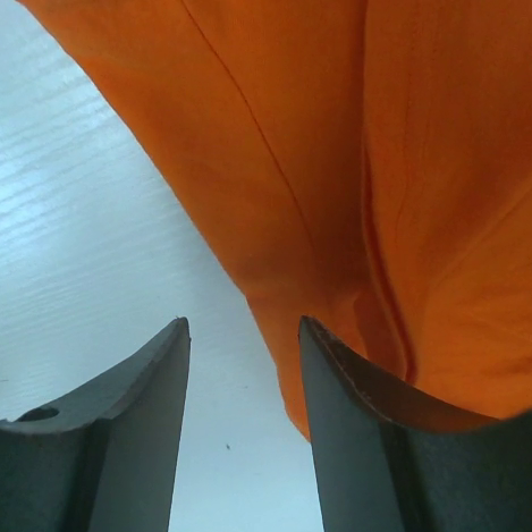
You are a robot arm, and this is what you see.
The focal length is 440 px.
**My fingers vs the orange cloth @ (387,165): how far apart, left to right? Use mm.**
right: 46 millimetres

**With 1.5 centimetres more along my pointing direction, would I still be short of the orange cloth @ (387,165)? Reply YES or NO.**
YES

